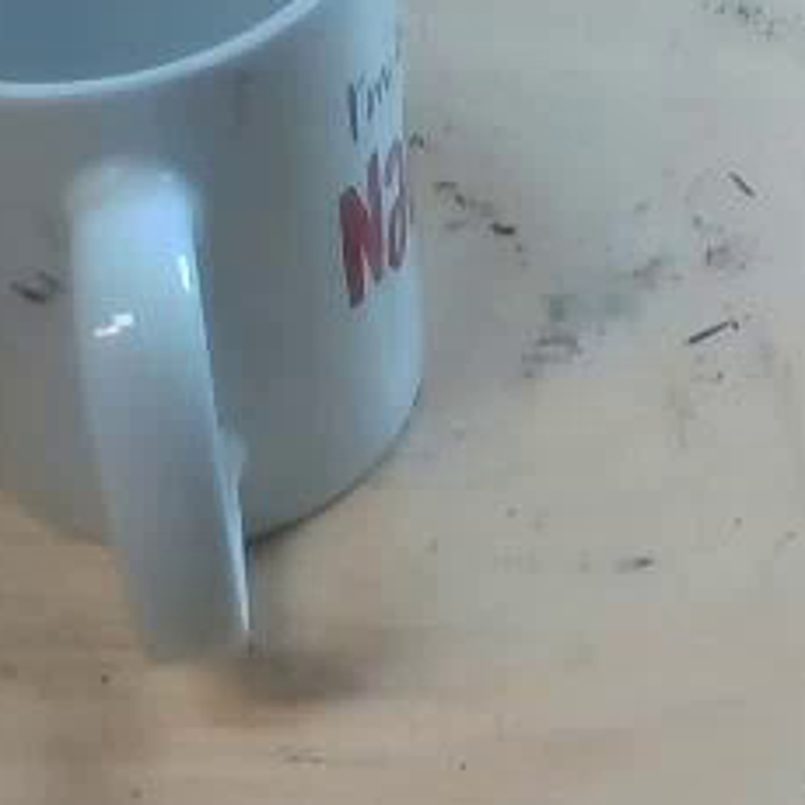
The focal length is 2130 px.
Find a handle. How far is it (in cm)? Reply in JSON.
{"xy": [166, 460], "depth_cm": 27.2}
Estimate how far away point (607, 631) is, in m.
0.329
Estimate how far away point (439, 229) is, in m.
0.386
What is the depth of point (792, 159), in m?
0.387
